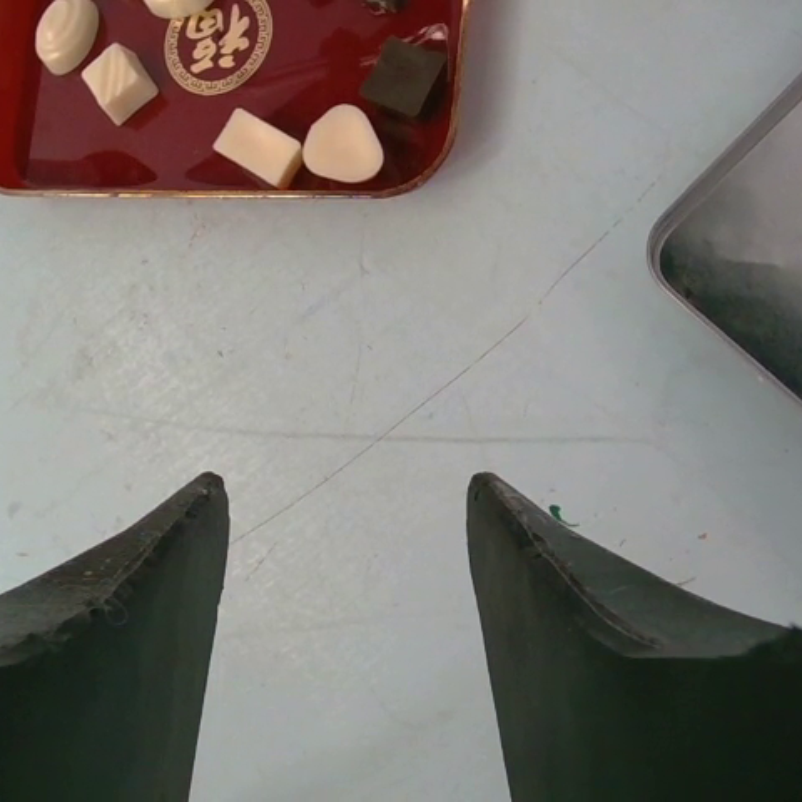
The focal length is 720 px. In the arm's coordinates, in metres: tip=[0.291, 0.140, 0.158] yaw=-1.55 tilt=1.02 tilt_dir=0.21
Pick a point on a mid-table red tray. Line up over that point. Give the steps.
Mid-table red tray: at (52, 149)
Going straight down, the gripper lands at: (455, 483)
Gap right in the picture ≈ -0.199 m
Gap up in the picture ≈ 0.168 m
Picture right, in the arm's axes = (cos(yaw), sin(yaw)) = (cos(-1.55), sin(-1.55)) = (0.021, -1.000)
Picture up, in the arm's axes = (-sin(yaw), cos(yaw)) = (1.000, 0.021)
Move = gap right × picture right + gap up × picture up = -0.199 × (0.021, -1.000) + 0.168 × (1.000, 0.021) = (0.164, 0.203) m
Target = tip + move = (0.291, 0.140) + (0.164, 0.203) = (0.455, 0.343) m
Length of the move = √(0.164² + 0.203²) = 0.261 m
Lined up already (within 0.02 m)? 0.261 ≥ 0.02, so no
